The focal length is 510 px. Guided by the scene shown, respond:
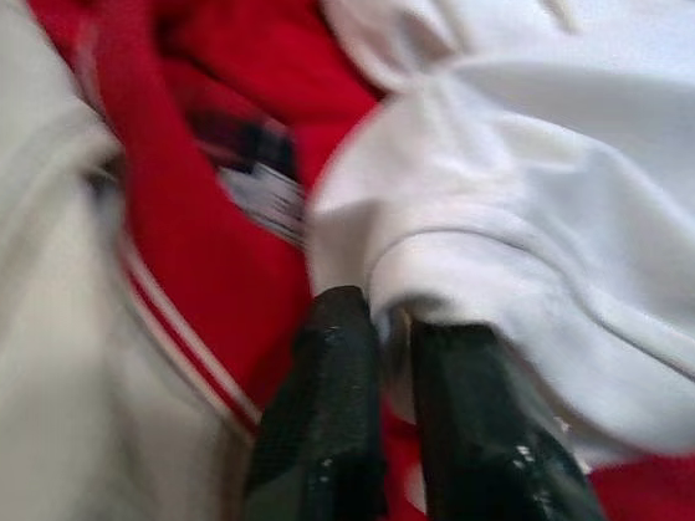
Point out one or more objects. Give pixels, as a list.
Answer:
- red striped garment (195, 261)

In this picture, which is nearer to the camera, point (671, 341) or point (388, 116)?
point (671, 341)

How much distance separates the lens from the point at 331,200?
4.71 inches

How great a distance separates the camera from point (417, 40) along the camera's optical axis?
0.157 m

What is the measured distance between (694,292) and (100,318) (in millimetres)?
127

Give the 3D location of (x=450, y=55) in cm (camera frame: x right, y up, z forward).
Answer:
(3.0, 5.9, 14.7)

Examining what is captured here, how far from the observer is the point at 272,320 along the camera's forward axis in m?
0.116

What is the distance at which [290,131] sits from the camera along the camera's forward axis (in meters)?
0.147

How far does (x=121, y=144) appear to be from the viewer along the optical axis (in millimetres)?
132

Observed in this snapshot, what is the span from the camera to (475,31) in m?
0.145

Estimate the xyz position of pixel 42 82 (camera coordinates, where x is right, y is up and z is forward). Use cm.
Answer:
(-8.7, 5.0, 14.4)

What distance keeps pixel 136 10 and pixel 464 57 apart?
0.302ft

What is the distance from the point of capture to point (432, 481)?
66mm

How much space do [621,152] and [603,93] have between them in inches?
0.57

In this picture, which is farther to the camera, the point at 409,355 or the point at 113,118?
the point at 113,118

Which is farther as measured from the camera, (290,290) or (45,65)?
(45,65)

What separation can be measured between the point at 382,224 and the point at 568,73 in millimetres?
63

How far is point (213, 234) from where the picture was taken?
0.119m
